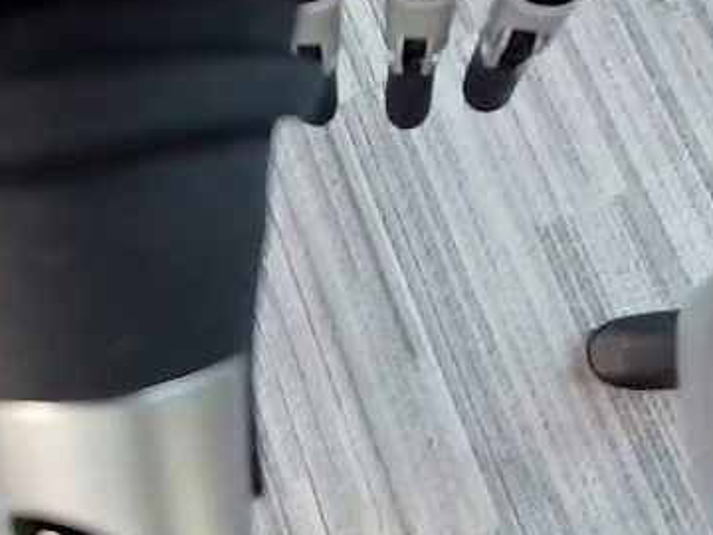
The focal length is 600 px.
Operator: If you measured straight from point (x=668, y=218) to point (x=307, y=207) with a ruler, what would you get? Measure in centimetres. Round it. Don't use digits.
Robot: Thirty-four centimetres
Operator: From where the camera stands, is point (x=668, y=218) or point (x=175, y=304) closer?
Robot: Point (x=175, y=304)
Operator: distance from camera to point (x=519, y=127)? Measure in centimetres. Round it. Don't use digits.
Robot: Fifty-seven centimetres
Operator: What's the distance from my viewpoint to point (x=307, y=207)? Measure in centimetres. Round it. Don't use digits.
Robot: Sixty-four centimetres
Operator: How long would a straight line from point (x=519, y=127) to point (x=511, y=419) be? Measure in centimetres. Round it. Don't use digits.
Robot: Twenty-seven centimetres
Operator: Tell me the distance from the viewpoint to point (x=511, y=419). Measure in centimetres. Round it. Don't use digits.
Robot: Fifty-six centimetres
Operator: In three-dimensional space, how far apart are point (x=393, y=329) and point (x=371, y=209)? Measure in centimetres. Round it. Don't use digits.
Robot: Thirteen centimetres
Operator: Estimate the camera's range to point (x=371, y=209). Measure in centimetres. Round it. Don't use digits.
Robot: Sixty-two centimetres
